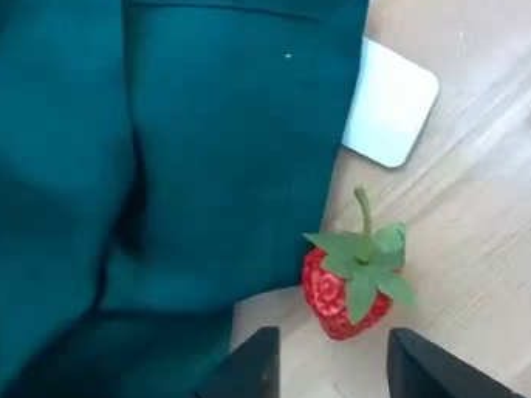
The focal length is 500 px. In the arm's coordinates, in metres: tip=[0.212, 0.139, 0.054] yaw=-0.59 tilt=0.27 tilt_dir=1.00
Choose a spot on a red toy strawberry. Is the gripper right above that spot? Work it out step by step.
Red toy strawberry: at (353, 284)
Spot straight below the gripper: (332, 318)
Offset right in the picture ≈ 0.006 m
Offset up in the picture ≈ 0.010 m
Picture right, in the arm's axes = (cos(yaw), sin(yaw)) = (cos(-0.59), sin(-0.59)) = (0.831, -0.556)
Picture up, in the arm's axes = (-sin(yaw), cos(yaw)) = (0.556, 0.831)
Move = offset right * picture right + offset up * picture up = 0.006 * (0.831, -0.556) + 0.010 * (0.556, 0.831) = (0.011, 0.005) m
Goal = tip + move = (0.212, 0.139) + (0.011, 0.005) = (0.223, 0.144) m
Length of the move = sqrt(0.011^2 + 0.005^2) = 0.012 m
Lined up (within 0.02 m)? 0.012 < 0.02, so yes
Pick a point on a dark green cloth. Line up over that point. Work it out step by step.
Dark green cloth: at (68, 135)
Spot straight below the gripper: (332, 318)
Offset right in the picture ≈ -0.084 m
Offset up in the picture ≈ 0.058 m
Picture right, in the arm's axes = (cos(yaw), sin(yaw)) = (cos(-0.59), sin(-0.59)) = (0.831, -0.556)
Picture up, in the arm's axes = (-sin(yaw), cos(yaw)) = (0.556, 0.831)
Move = offset right * picture right + offset up * picture up = -0.084 * (0.831, -0.556) + 0.058 * (0.556, 0.831) = (-0.038, 0.095) m
Goal = tip + move = (0.212, 0.139) + (-0.038, 0.095) = (0.174, 0.234) m
Length of the move = sqrt((-0.038)^2 + 0.095^2) = 0.102 m
Already lined up (within 0.02 m)? 0.102 >= 0.02, so no
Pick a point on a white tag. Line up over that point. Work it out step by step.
White tag: at (395, 85)
Spot straight below the gripper: (332, 318)
Offset right in the picture ≈ 0.024 m
Offset up in the picture ≈ 0.076 m
Picture right, in the arm's axes = (cos(yaw), sin(yaw)) = (cos(-0.59), sin(-0.59)) = (0.831, -0.556)
Picture up, in the arm's axes = (-sin(yaw), cos(yaw)) = (0.556, 0.831)
Move = offset right * picture right + offset up * picture up = 0.024 * (0.831, -0.556) + 0.076 * (0.556, 0.831) = (0.062, 0.050) m
Goal = tip + move = (0.212, 0.139) + (0.062, 0.050) = (0.274, 0.189) m
Length of the move = sqrt(0.062^2 + 0.050^2) = 0.080 m
Already lined up (within 0.02 m)? 0.080 >= 0.02, so no
